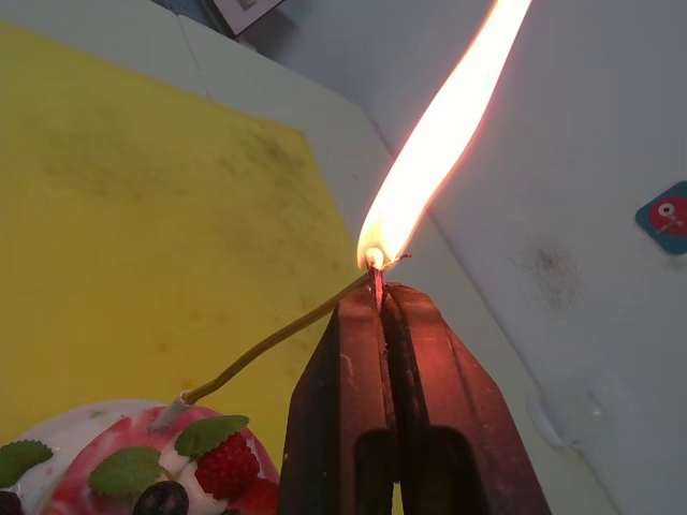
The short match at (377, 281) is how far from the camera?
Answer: Estimated at 3.7 inches.
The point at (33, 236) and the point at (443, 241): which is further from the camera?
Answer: Farther: the point at (443, 241)
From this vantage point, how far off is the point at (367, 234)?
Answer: It's 3.9 inches away.
